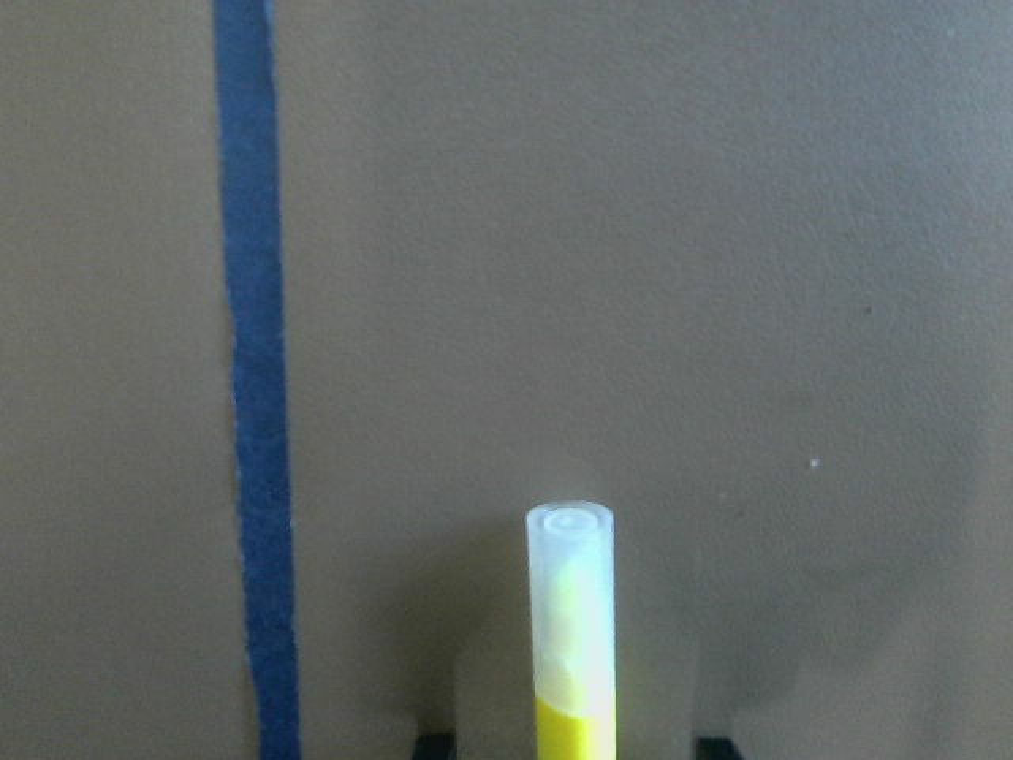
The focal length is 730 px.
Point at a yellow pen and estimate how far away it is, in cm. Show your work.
Pixel: (570, 634)
Edge pixels: (532, 632), (615, 630)
Size in the image = √((615 − 532)² + (632 − 630)²) = 83 px
True size ≈ 1.6 cm
Distance from the camera = focal length × true size ÷ size in the image = 730 × 1.6 ÷ 83 = 14.1 cm
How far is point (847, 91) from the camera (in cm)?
12.3
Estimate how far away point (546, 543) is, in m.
0.133
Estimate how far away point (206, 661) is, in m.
0.146
